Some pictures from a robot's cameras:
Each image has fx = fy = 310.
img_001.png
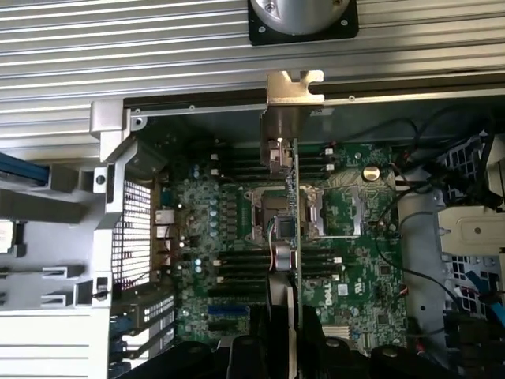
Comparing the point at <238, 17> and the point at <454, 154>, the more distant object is the point at <238, 17>.
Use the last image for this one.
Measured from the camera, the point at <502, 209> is 30.3cm away.
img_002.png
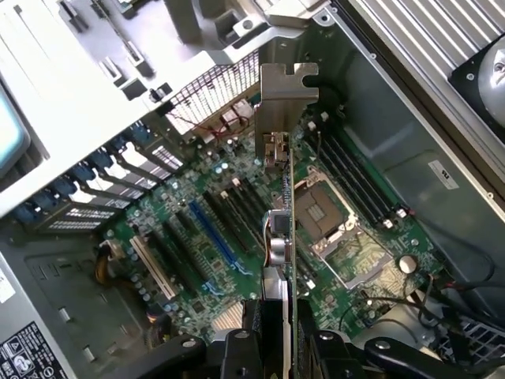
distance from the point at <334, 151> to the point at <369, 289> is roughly 17.1cm
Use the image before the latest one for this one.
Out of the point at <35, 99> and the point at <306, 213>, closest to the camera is the point at <306, 213>.
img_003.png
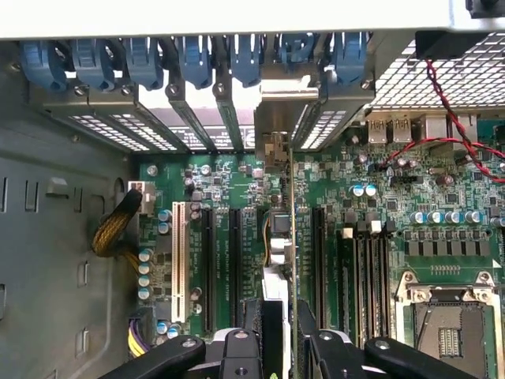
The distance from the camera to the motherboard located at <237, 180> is 24.1cm.
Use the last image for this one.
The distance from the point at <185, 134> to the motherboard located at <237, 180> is 6.3cm.
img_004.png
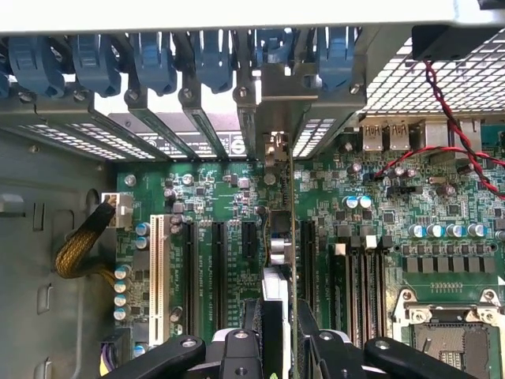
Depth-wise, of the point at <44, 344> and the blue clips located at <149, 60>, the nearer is the blue clips located at <149, 60>.
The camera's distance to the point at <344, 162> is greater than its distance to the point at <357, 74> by 11.0cm.
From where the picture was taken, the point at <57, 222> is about 17.1cm away.
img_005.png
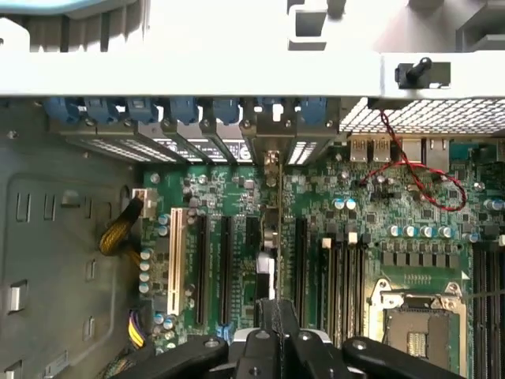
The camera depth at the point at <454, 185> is 25.4cm.
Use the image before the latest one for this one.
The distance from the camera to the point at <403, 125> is 20.4cm.
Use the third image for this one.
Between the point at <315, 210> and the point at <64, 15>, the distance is 18.4cm.
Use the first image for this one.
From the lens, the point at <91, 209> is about 44.4cm away.
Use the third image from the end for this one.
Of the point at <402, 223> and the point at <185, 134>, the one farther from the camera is the point at <402, 223>.
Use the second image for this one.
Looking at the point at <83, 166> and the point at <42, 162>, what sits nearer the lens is the point at <83, 166>.
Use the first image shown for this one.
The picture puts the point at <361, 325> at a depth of 37.5cm.
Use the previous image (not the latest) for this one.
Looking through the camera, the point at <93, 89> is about 10.7cm away.
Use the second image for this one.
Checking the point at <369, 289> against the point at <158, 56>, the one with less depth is the point at <369, 289>.
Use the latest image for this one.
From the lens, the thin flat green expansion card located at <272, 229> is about 20.1cm away.
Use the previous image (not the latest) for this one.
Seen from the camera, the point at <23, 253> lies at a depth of 14.6cm.
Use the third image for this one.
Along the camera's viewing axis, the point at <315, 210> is 22.9cm out.
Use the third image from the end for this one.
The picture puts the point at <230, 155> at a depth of 24.3cm.
